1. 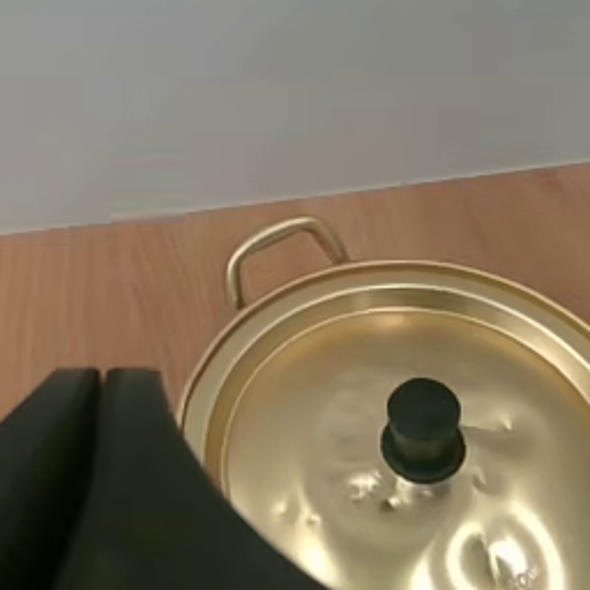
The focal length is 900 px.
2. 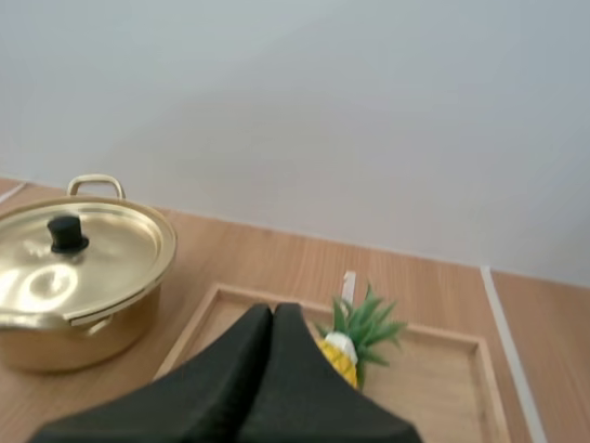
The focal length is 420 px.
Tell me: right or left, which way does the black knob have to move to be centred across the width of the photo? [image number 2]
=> right
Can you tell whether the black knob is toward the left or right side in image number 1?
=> right
